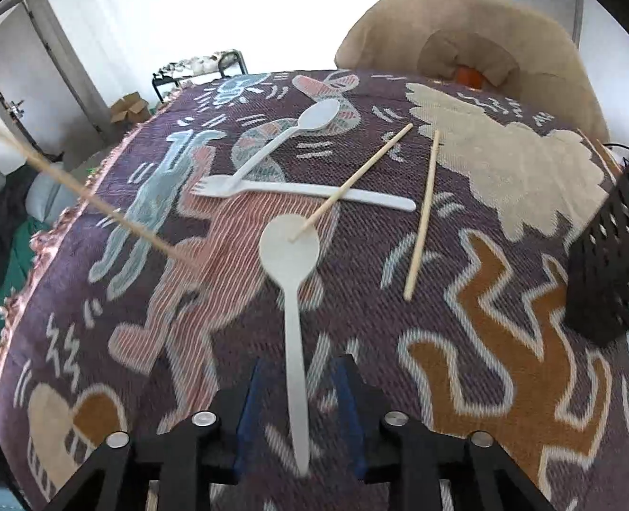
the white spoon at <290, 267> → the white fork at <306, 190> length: 67 millimeters
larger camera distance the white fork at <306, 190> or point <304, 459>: The white fork at <306, 190>
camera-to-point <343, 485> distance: 110 millimeters
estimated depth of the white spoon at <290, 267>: 183 millimeters
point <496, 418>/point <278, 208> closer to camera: Point <496, 418>
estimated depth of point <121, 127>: 2035 millimeters
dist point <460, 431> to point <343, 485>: 66 millimeters
